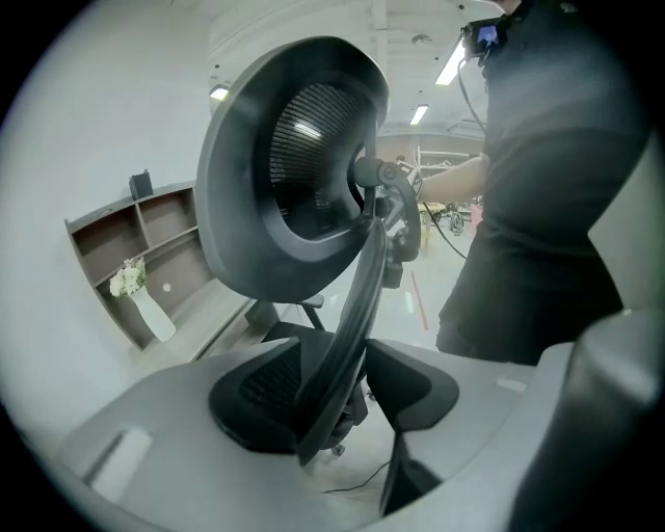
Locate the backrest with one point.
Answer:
(292, 177)

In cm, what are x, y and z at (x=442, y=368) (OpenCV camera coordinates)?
(5.1, 4.9, 5.6)

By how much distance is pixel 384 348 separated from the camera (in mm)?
88

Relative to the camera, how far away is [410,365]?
0.214 ft

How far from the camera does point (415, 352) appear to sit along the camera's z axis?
0.075 meters

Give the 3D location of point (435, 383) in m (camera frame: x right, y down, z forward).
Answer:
(0.044, 0.052, 0.050)

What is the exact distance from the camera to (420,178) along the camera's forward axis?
38.1 centimetres

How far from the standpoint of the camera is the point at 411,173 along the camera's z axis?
0.361m

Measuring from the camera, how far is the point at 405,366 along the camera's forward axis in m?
0.067

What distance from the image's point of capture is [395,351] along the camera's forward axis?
0.265 ft

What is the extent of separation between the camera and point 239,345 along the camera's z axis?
37.20 inches
